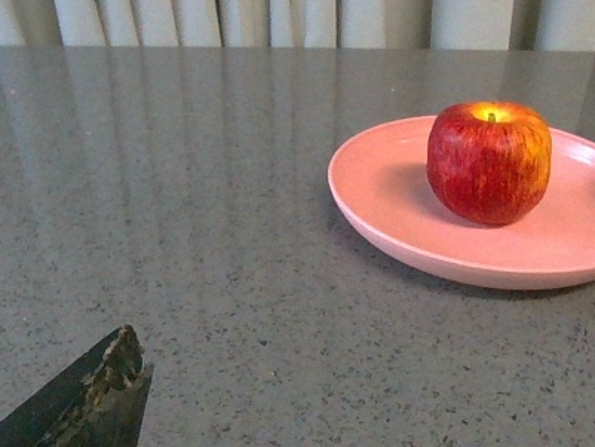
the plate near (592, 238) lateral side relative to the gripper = Right
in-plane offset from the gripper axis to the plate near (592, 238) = Right by 14.3 centimeters; down by 11.3 centimeters
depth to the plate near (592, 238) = 33.6 centimeters
